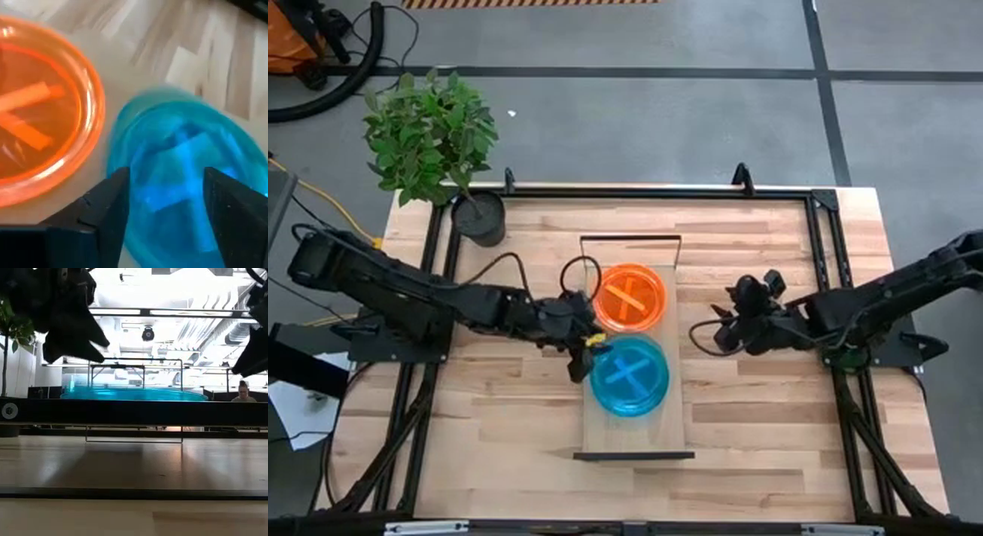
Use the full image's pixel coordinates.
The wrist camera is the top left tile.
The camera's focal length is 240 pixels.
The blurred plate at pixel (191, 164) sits 11.2 cm from the gripper's fingertips.
